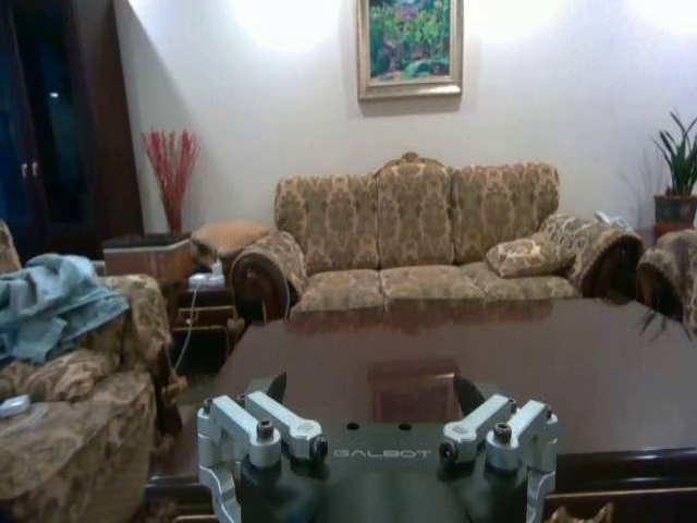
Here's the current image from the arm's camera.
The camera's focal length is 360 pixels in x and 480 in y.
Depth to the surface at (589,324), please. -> Roughly 1.35 meters from the viewpoint.
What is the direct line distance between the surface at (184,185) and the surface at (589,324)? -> Just about 2.70 meters.
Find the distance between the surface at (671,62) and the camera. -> Looks like 2.66 meters.
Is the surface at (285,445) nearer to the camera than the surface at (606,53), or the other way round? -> Going with the surface at (285,445).
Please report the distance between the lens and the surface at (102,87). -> Somewhere near 2.51 meters.
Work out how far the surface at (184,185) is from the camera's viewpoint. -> I'd say 2.76 meters.
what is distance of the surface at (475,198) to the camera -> Roughly 2.50 meters.
